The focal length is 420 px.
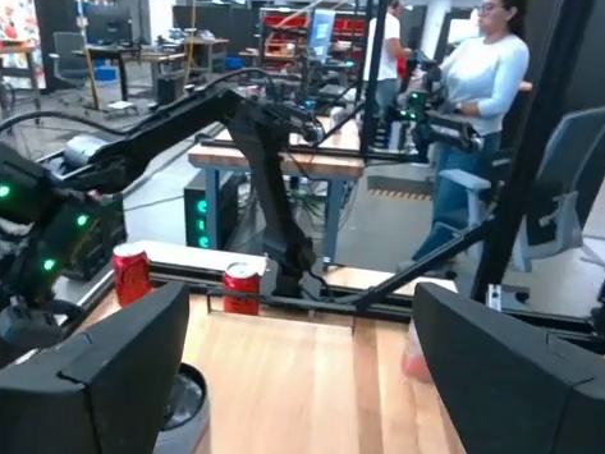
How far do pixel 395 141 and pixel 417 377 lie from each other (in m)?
1.503

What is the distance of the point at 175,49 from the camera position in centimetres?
538.4

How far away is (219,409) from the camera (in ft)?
1.408

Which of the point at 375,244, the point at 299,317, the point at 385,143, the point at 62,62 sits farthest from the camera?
the point at 62,62

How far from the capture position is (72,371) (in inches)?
2.29

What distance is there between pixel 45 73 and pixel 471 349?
6193mm

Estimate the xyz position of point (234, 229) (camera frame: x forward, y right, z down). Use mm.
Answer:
(2540, -424, 16)

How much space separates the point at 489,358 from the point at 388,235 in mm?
3033

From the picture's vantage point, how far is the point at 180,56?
539.1 centimetres

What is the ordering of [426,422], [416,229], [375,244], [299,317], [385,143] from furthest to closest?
[416,229], [375,244], [385,143], [299,317], [426,422]

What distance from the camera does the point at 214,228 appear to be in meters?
2.074

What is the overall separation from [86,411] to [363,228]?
123.71 inches

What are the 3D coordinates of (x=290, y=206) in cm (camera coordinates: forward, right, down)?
(72.5, -2.2, -3.5)

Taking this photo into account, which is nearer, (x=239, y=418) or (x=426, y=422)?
(x=239, y=418)

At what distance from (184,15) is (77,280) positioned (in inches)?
169.57

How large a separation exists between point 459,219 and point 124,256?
1710 mm

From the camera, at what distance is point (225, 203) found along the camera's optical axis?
7.559 feet

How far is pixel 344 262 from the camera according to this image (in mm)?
2670

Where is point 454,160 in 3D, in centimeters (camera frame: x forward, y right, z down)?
(191.2, 67.5, -29.7)

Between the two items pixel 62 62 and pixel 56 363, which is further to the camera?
pixel 62 62

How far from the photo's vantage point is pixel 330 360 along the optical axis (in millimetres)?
513

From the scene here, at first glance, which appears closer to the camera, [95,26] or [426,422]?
[426,422]

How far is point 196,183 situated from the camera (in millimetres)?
2414
